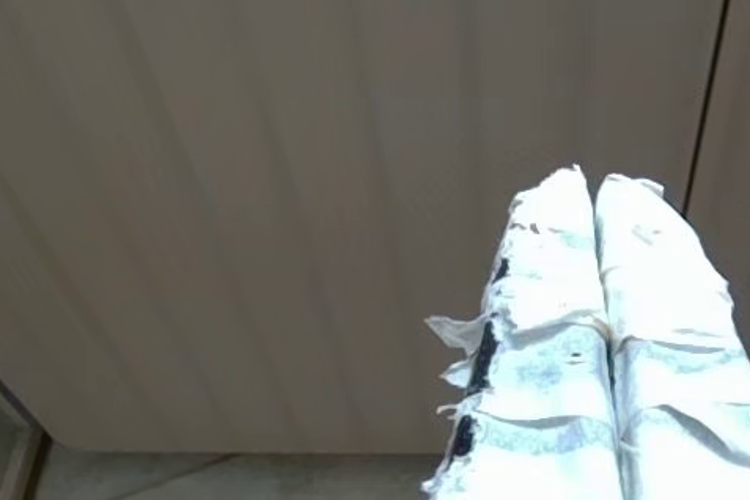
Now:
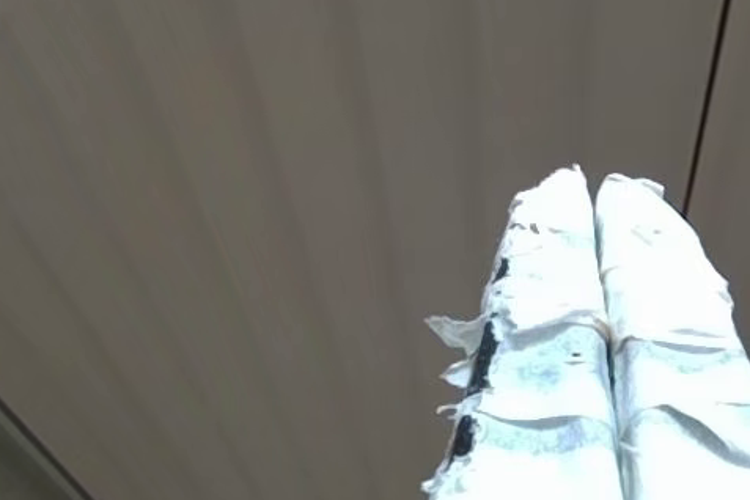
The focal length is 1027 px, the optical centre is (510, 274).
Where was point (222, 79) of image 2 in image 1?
out of view
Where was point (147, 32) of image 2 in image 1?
out of view
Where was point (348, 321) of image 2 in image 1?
out of view
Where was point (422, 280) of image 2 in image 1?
out of view
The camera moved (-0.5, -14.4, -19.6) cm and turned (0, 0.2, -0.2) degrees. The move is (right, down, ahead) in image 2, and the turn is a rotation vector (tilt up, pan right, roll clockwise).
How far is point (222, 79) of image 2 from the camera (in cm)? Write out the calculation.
In image 1: out of view, so can't triangulate
Estimated depth ≈ 41.0 cm
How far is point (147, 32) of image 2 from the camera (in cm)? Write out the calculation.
In image 1: out of view, so can't triangulate
Estimated depth ≈ 39.1 cm
